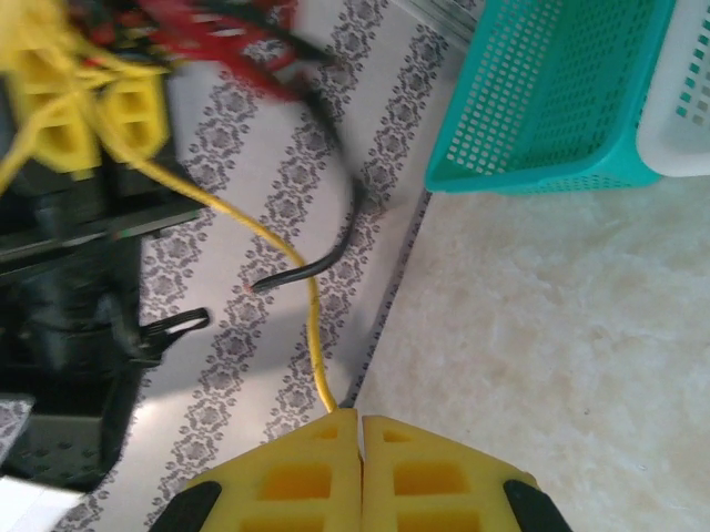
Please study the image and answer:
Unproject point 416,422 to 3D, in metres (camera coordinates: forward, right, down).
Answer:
(0.560, 0.079, 0.196)

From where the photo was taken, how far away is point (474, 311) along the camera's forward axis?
0.54m

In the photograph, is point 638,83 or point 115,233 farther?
point 638,83

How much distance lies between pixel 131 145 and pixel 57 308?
9.3 cm

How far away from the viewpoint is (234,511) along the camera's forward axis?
57mm

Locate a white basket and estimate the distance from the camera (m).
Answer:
(682, 100), 0.286 m

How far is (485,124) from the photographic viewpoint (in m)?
0.54

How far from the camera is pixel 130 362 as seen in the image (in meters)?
0.26

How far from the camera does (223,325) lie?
0.69 metres

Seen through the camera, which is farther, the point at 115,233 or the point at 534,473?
the point at 534,473

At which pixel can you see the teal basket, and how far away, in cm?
(544, 100), 54.3 cm

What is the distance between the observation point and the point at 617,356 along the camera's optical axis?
1.181 feet

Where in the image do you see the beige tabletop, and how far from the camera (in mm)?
[555, 321], 426 mm

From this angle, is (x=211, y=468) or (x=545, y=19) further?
(x=211, y=468)

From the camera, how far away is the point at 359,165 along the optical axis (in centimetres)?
75.3

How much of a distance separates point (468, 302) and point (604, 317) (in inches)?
7.28

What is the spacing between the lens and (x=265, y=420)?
73.8cm

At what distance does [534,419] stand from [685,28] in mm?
330

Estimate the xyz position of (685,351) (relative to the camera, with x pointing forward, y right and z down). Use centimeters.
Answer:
(31.7, 24.2, 6.0)

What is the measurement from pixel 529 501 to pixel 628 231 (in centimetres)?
40.4
